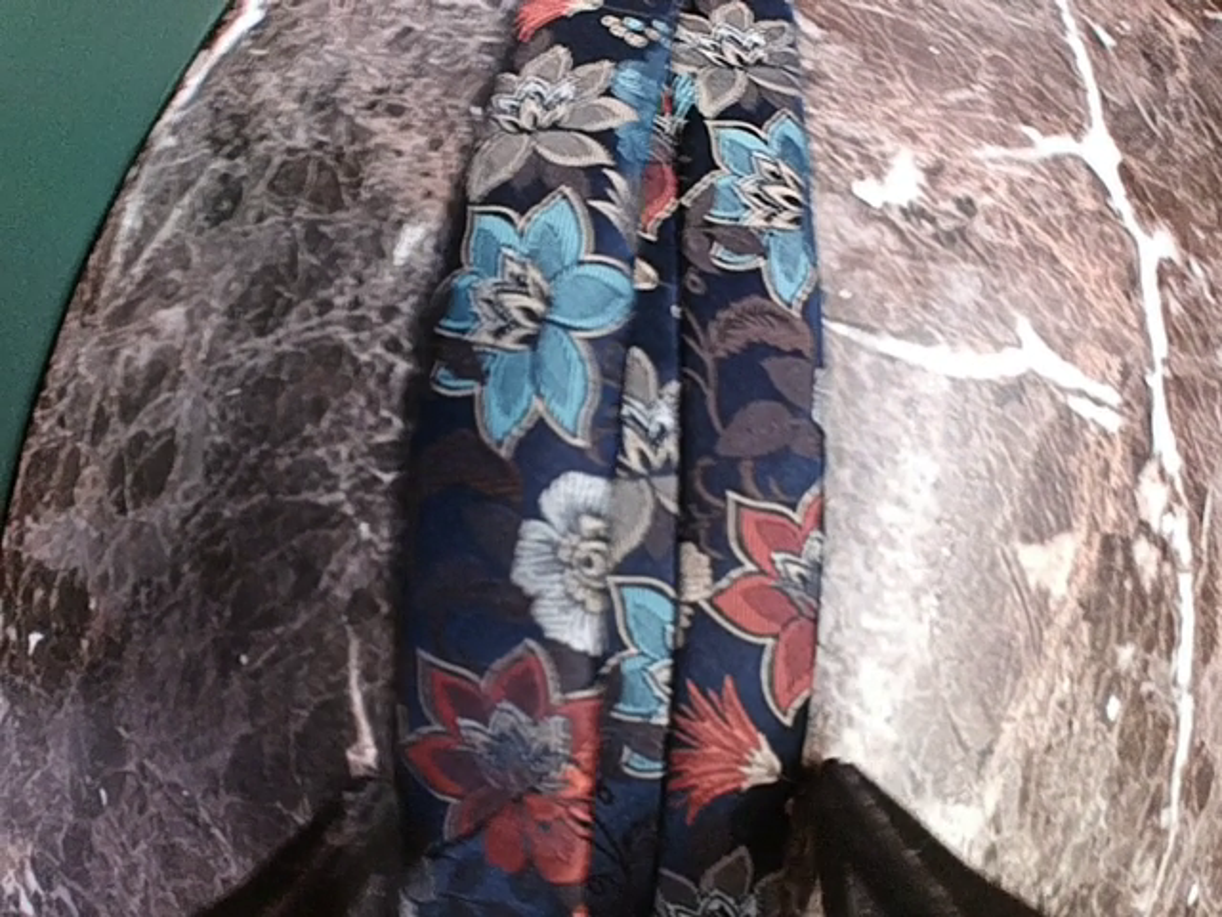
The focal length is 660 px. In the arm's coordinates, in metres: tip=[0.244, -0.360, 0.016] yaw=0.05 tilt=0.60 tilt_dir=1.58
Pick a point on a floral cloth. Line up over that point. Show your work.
Floral cloth: at (613, 535)
Spot straight below the gripper: (610, 808)
Error right in the picture: about 0.001 m
Error up in the picture: about 0.043 m
Picture right, in the arm's axes = (cos(yaw), sin(yaw)) = (cos(0.05), sin(0.05)) = (0.999, 0.050)
Picture up, in the arm's axes = (-sin(yaw), cos(yaw)) = (-0.050, 0.999)
Move = error right * picture right + error up * picture up = 0.001 * (0.999, 0.050) + 0.043 * (-0.050, 0.999) = (-0.001, 0.043) m
Goal = tip + move = (0.244, -0.360) + (-0.001, 0.043) = (0.243, -0.317) m
Length of the move = sqrt((-0.001)^2 + 0.043^2) = 0.043 m
Lined up already (within 0.02 m)? 0.043 >= 0.02, so no
